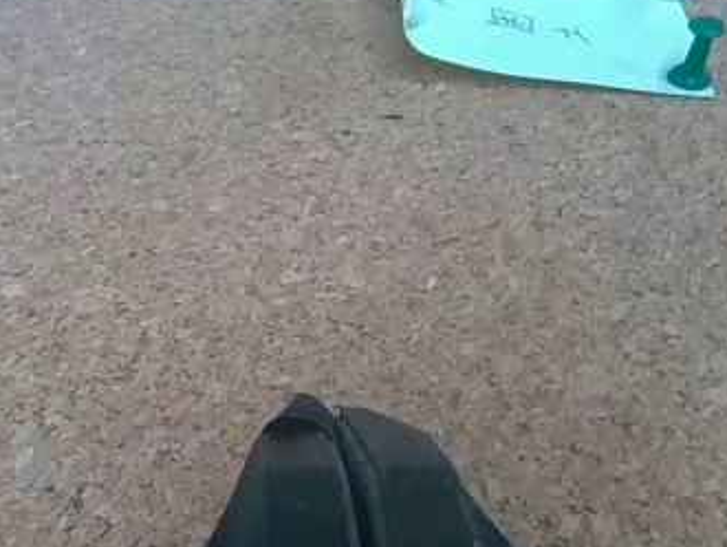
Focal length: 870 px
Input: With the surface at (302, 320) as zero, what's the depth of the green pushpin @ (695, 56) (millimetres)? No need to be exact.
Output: 49 millimetres
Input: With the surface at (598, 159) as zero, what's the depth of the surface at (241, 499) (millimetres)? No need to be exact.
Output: -79 millimetres
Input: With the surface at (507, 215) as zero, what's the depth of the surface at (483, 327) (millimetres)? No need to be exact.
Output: -20 millimetres
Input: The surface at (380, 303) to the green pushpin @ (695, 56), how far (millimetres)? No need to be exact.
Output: 88 millimetres
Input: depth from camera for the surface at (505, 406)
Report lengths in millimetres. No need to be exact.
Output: 117 millimetres
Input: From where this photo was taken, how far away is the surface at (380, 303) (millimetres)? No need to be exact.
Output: 131 millimetres
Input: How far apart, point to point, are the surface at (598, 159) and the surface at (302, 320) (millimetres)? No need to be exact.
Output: 66 millimetres
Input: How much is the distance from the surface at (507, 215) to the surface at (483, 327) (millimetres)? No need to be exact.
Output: 27 millimetres
